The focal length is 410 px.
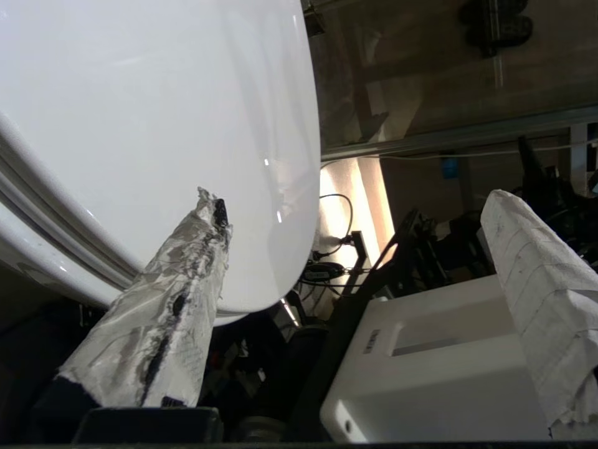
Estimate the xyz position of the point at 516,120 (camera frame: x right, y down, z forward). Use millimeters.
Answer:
(597, -285, 1080)

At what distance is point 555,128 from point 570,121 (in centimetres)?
3.6

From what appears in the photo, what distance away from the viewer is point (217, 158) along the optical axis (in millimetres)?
307

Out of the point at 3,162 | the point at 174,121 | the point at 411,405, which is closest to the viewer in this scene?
the point at 3,162

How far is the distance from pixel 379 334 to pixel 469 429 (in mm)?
139

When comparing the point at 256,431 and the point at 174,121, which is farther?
the point at 256,431

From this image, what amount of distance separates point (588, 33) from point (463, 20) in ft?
1.247

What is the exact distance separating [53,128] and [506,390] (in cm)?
36.0

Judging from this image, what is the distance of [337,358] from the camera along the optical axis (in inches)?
18.58

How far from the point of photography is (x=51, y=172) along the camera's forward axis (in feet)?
0.609

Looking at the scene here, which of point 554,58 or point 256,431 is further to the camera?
point 554,58

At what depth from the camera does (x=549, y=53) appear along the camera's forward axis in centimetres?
127.5

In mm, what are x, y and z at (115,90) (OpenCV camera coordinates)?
(-101, -74, 229)

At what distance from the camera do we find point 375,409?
0.379m

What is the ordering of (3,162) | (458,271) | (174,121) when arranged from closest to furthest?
(3,162) → (174,121) → (458,271)

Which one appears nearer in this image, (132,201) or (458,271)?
(132,201)

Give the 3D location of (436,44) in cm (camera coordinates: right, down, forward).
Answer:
(47.7, -62.0, 137.5)

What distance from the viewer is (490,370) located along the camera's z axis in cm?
32.0

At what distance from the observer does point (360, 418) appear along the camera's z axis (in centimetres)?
39.1

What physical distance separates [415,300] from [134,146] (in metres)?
0.367

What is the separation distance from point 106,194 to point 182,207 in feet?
0.201

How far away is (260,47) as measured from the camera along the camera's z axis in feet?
1.224

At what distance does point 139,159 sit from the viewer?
237 mm
